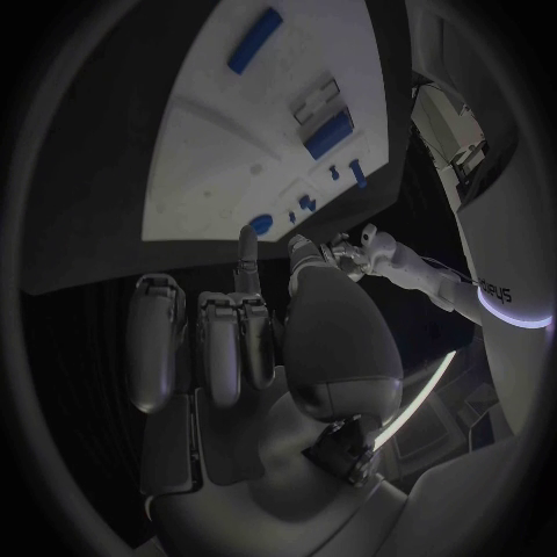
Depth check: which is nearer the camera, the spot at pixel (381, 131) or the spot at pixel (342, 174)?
the spot at pixel (381, 131)
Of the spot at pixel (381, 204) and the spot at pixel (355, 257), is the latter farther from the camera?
nope
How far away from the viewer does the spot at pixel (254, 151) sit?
about 16.5 cm
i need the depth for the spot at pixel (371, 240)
about 41.0 cm
